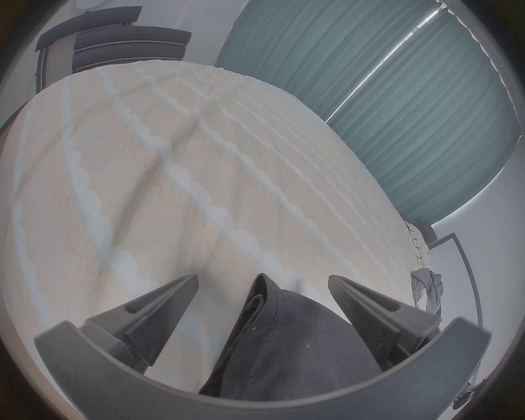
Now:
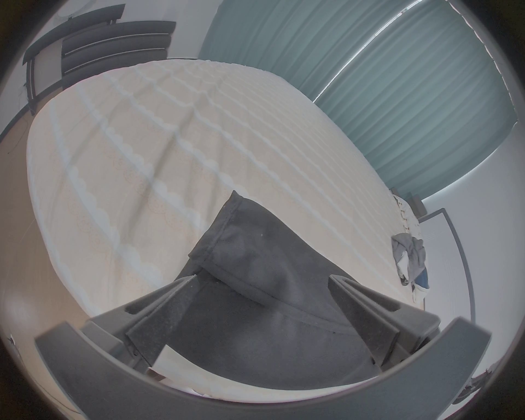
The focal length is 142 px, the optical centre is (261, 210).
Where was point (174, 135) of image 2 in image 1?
[162, 157]
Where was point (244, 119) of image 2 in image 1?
[267, 137]
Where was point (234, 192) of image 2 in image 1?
[260, 267]
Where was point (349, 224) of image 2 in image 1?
[383, 275]
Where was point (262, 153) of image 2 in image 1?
[293, 190]
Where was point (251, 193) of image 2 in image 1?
[285, 263]
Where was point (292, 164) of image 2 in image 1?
[328, 204]
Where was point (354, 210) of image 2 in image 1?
[385, 254]
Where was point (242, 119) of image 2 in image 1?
[264, 138]
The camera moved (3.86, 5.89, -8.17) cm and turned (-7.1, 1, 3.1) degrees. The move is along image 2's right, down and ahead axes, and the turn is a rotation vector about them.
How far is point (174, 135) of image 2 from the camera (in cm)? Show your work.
Match in image 1: (162, 157)
Lens distortion: too large to triangulate
Estimated depth ~ 18.5 cm
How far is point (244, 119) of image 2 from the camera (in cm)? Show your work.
Match in image 1: (267, 137)
Lens distortion: too large to triangulate
Estimated depth ~ 29.9 cm
